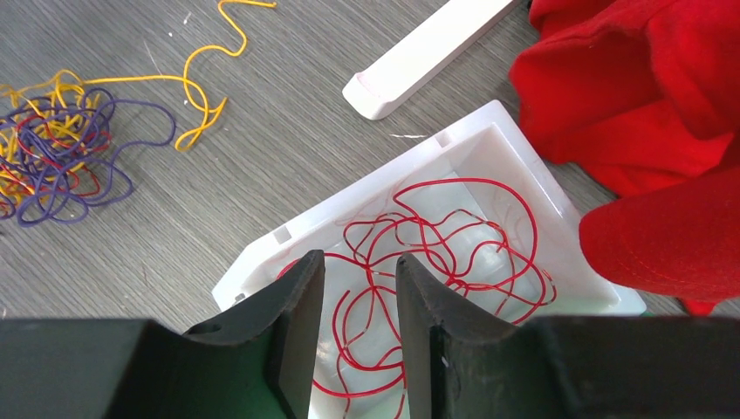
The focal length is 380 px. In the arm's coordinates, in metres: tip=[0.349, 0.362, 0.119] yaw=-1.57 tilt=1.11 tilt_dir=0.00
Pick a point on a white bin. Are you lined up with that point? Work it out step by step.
White bin: pixel (499, 147)
Spot straight below the gripper: (357, 277)
Error right in the picture ≈ 0.070 m
Error up in the picture ≈ 0.059 m
Picture right, in the arm's axes = (cos(yaw), sin(yaw)) = (cos(-1.57), sin(-1.57)) = (0.001, -1.000)
Picture up, in the arm's axes = (-sin(yaw), cos(yaw)) = (1.000, 0.001)
Move = error right * picture right + error up * picture up = 0.070 * (0.001, -1.000) + 0.059 * (1.000, 0.001) = (0.059, -0.070) m
Goal = tip + move = (0.349, 0.362) + (0.059, -0.070) = (0.408, 0.292) m
Length of the move = sqrt(0.059^2 + (-0.070)^2) = 0.092 m
Lined up (within 0.02 m)? 0.092 >= 0.02, so no
